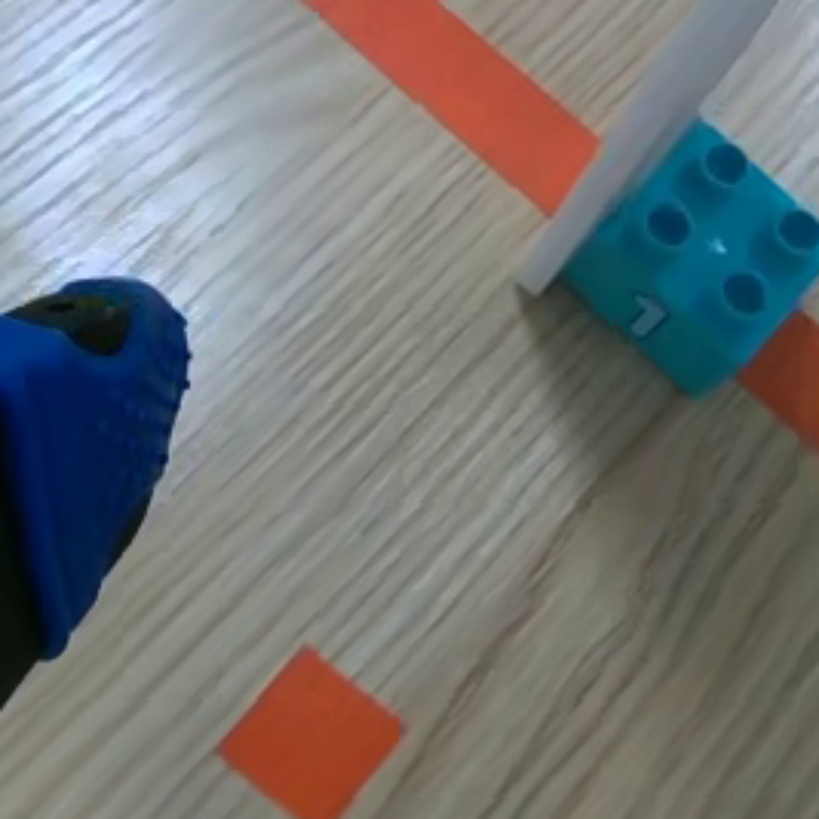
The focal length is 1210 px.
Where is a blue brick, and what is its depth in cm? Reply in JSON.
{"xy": [707, 259], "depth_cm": 19.2}
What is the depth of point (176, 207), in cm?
20.7
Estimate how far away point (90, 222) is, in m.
0.20
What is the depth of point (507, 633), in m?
0.19
